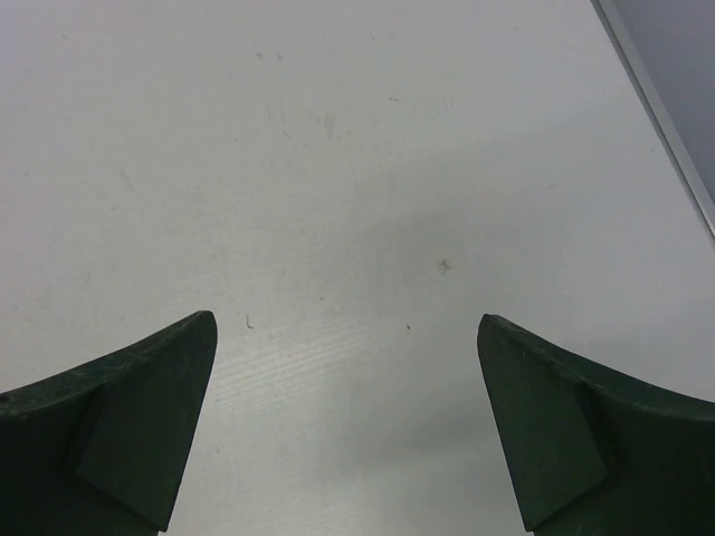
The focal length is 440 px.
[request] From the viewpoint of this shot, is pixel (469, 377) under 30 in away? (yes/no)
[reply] yes
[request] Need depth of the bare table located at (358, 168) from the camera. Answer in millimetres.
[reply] 332 mm
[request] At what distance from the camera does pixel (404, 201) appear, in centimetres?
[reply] 32.3 cm
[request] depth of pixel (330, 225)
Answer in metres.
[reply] 0.323 m
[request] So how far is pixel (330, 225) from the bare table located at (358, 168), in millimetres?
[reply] 49 mm
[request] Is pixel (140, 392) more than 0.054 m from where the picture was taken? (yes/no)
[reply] yes
